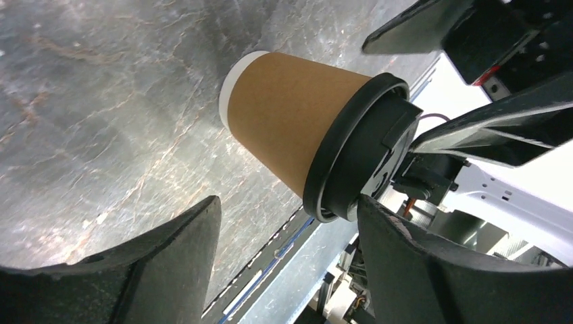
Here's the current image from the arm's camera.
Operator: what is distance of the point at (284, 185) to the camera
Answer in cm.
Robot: The camera is 32.6 centimeters from the point at (284, 185).
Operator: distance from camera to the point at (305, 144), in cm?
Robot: Maybe 14.1 centimeters.
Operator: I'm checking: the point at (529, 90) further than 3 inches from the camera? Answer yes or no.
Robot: yes
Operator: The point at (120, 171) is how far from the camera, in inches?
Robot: The camera is 6.0 inches from the point at (120, 171).
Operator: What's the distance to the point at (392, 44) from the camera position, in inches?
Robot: Around 8.2 inches.
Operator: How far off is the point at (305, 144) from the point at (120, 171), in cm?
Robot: Best guess: 9.8 centimeters.
